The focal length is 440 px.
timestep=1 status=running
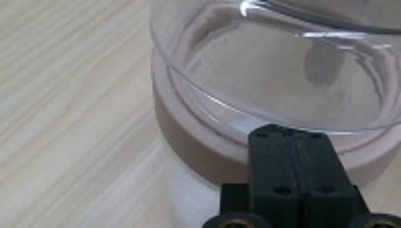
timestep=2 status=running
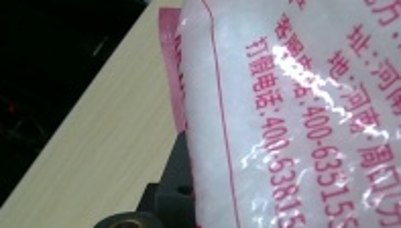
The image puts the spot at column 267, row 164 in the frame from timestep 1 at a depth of 0.094 m.
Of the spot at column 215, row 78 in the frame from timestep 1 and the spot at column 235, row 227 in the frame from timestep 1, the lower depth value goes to the spot at column 235, row 227 in the frame from timestep 1.
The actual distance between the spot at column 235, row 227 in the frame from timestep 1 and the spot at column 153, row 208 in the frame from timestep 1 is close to 0.130 m.
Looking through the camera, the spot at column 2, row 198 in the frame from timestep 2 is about 1.468 m away.
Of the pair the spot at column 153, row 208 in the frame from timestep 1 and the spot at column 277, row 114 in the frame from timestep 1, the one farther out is the spot at column 153, row 208 in the frame from timestep 1.
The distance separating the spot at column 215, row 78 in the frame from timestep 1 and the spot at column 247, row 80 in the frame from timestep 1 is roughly 0.009 m.
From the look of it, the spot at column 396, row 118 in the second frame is 0.065 m from the camera.
